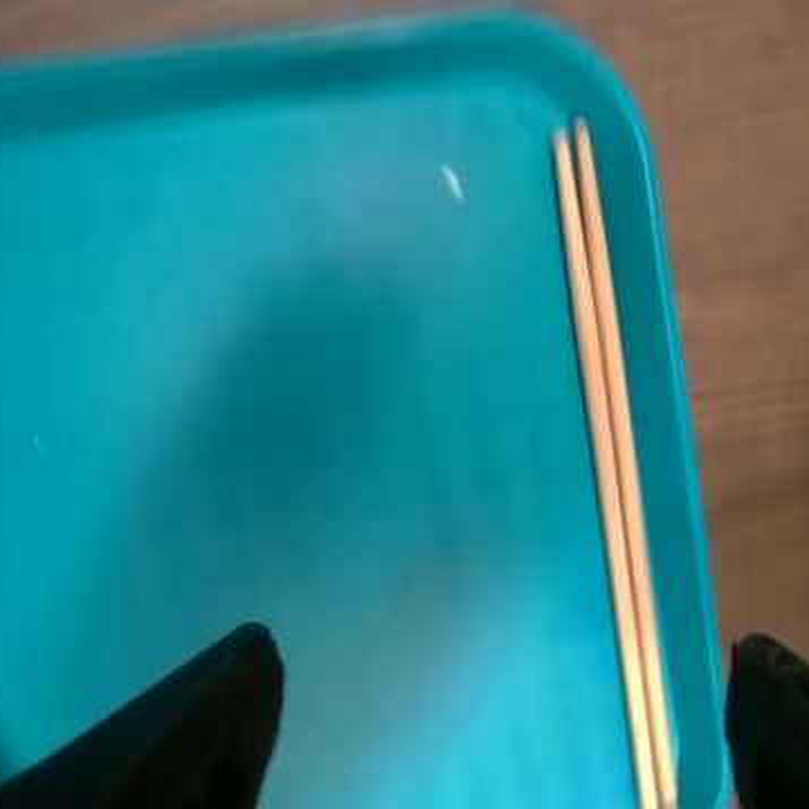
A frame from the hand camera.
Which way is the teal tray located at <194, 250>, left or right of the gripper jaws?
Pretty sure it's left.

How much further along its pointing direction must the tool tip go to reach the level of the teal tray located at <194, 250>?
That'd be 5 in.

